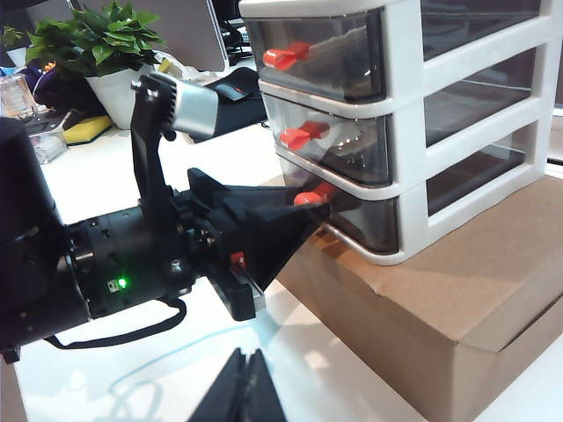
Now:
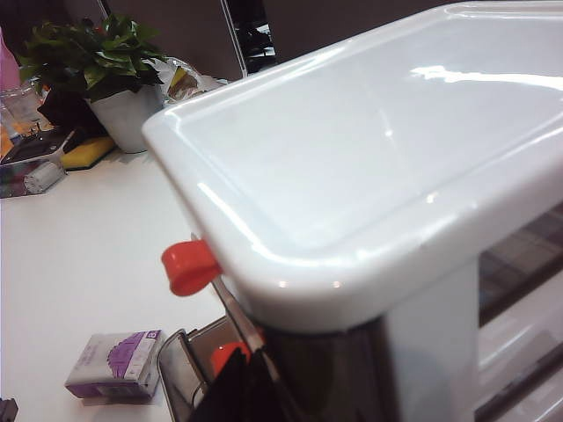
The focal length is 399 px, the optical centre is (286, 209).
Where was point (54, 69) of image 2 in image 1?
[61, 49]
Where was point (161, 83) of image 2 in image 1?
[158, 63]
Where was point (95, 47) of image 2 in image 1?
[102, 29]
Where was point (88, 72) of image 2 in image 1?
[96, 50]
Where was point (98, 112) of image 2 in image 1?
[98, 90]
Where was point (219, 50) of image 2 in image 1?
[202, 43]
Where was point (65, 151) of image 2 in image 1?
[65, 129]
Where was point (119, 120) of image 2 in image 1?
[119, 97]
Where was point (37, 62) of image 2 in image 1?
[45, 42]
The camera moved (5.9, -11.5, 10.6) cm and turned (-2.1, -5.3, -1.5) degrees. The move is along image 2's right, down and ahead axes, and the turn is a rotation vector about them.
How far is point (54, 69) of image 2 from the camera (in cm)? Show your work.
Match in image 1: (61, 49)
Lens distortion: small
With the camera's turn undone = (61, 49) rotated by (2.1, 5.3, 1.5) degrees = (109, 34)
Disparity in x = 109 − 54 = 55 px
Pixels from centre = 109 − 286 = -177 px
Depth = (focal length × move right − pixels from centre × move ahead) ÷ disparity = (399 × 5.9 − (-177) × 10.6) ÷ 55 = (2354.1 − (-1876.2)) ÷ 55 = 4230.3 ÷ 55 = 76.9 cm
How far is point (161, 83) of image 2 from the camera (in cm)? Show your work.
Match in image 1: (158, 63)
Lens distortion: small
With the camera's turn undone = (158, 63) rotated by (2.1, 5.3, 1.5) degrees = (200, 47)
Disparity in x = 200 − 161 = 39 px
Pixels from centre = 200 − 286 = -86 px
Depth = (focal length × move right − pixels from centre × move ahead) ÷ disparity = (399 × 5.9 − (-86) × 10.6) ÷ 39 = (2354.1 − (-911.6)) ÷ 39 = 3265.7 ÷ 39 = 83.7 cm
